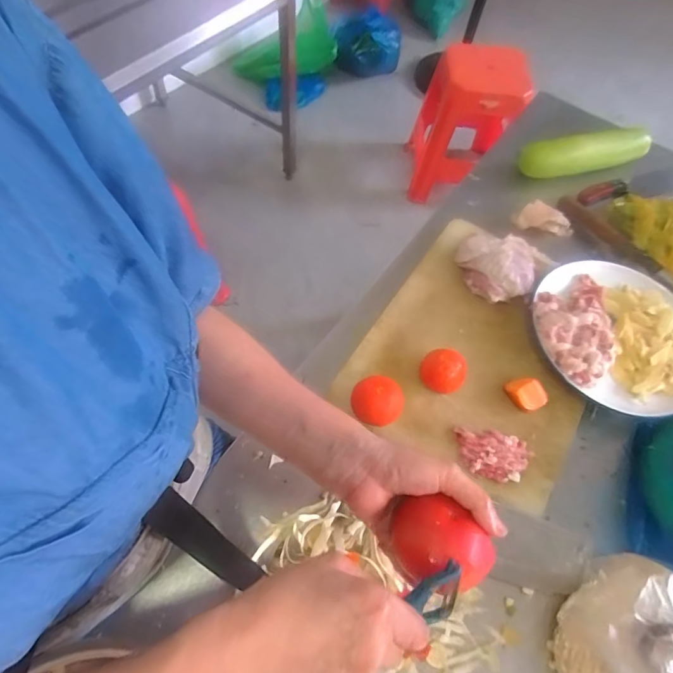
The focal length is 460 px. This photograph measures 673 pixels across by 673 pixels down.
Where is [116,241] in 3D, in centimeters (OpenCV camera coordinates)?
(-12.7, -5.5, 26.4)

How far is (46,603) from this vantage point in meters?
0.237

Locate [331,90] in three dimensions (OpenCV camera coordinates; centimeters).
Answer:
(-3.0, -138.5, 257.0)

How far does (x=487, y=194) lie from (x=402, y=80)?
6.340 feet

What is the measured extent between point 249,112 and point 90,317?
5.891 feet

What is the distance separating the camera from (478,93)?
59.22 inches

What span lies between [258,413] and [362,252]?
1.475 metres

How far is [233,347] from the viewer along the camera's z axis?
1.339ft

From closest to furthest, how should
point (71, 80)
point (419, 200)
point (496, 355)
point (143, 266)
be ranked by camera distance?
1. point (71, 80)
2. point (143, 266)
3. point (496, 355)
4. point (419, 200)

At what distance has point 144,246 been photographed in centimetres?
27.8

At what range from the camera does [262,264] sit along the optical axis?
190.9 cm

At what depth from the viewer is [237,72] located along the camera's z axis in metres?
2.194

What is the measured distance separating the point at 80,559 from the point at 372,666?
179 millimetres

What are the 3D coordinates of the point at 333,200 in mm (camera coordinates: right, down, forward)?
(-12, -548, 1842)

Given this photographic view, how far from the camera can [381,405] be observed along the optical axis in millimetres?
559

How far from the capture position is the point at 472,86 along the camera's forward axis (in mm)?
1599

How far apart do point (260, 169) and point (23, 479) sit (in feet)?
6.012

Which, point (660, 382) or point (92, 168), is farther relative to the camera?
point (660, 382)

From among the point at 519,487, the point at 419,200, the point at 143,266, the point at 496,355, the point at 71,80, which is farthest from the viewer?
the point at 419,200

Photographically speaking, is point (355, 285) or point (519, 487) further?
point (355, 285)

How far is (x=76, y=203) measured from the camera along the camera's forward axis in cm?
23.9

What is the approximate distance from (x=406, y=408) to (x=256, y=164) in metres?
1.551

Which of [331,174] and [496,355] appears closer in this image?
[496,355]
